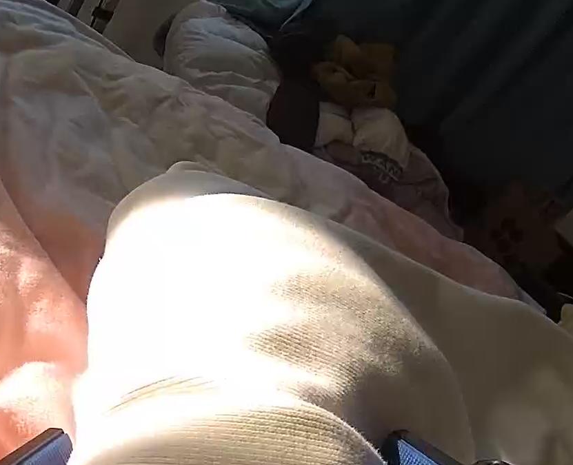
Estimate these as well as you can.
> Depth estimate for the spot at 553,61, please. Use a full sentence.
The camera sees the spot at 553,61 at a depth of 158.3 centimeters.
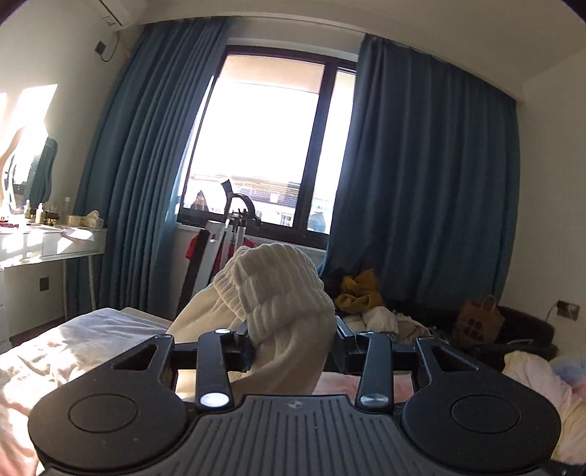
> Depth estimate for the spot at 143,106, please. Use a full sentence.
The camera sees the spot at 143,106 at a depth of 143.4 centimeters.
